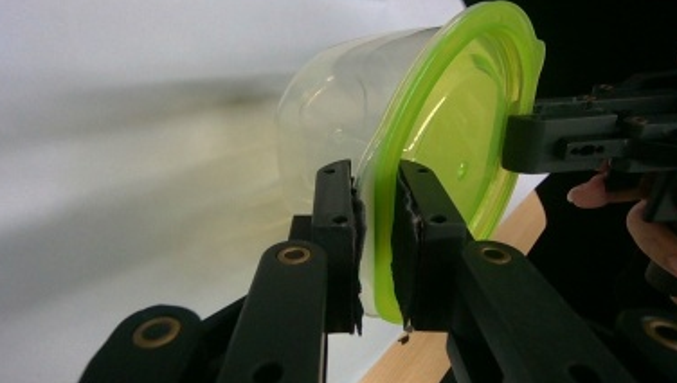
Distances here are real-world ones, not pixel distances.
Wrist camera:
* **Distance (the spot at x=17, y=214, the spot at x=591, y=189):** 9 inches.
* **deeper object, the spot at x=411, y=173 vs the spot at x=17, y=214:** The spot at x=17, y=214.
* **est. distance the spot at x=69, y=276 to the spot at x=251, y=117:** 4 inches.
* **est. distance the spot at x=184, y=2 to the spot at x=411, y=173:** 6 inches.
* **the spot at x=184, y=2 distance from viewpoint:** 8 inches.
